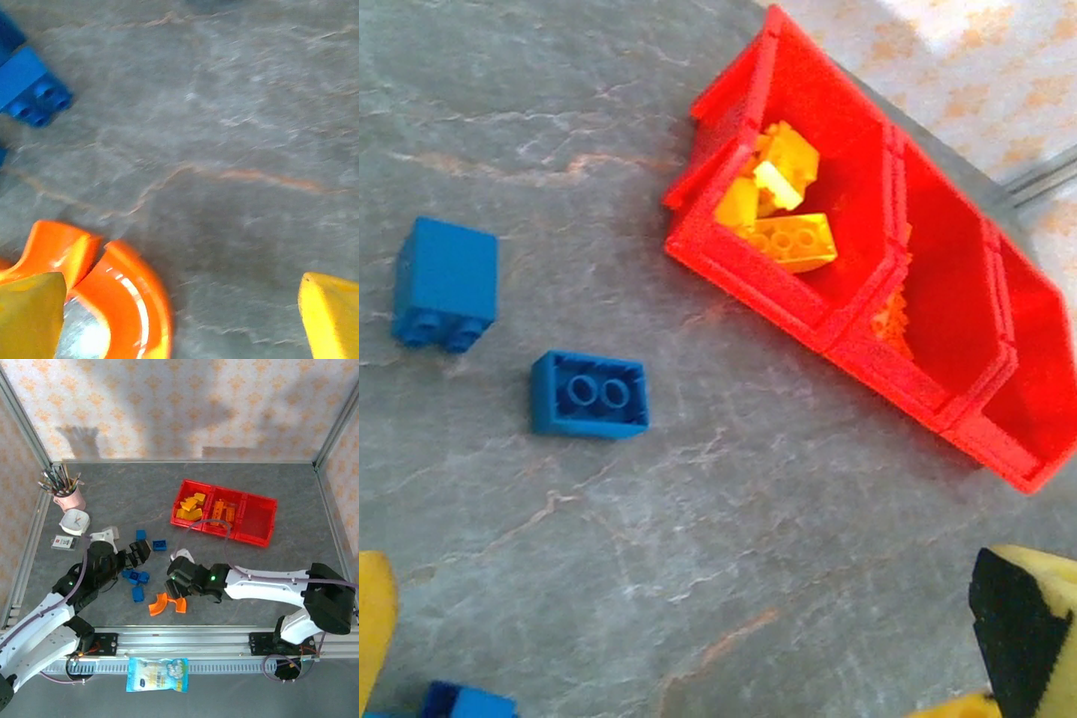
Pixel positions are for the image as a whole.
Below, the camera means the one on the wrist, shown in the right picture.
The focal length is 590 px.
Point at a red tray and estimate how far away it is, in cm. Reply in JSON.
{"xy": [770, 292], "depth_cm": 33.0}
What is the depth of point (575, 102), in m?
0.342
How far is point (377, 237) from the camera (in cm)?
24.3
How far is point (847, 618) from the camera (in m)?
0.329
